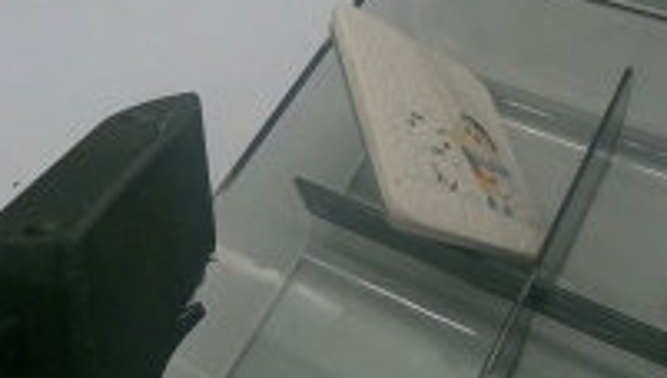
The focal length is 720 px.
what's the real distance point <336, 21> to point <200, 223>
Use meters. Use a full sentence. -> In the real scene, point <336, 21> and point <200, 223> are separated by 0.08 m, point to point.
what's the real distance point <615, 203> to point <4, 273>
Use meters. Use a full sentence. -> In the real scene, point <615, 203> and point <4, 273> are separated by 0.14 m, point to point.
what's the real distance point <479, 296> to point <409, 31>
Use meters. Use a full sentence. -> In the real scene, point <479, 296> and point <409, 31> are separated by 0.07 m, point to point.
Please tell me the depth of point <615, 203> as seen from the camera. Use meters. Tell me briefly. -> Looking through the camera, point <615, 203> is about 0.17 m away.
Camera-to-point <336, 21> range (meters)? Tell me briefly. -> The z-distance from the camera to point <336, 21> is 0.16 m.
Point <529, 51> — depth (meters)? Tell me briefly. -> The camera depth at point <529, 51> is 0.18 m.
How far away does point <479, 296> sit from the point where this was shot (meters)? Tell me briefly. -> From the lens, point <479, 296> is about 0.17 m away.
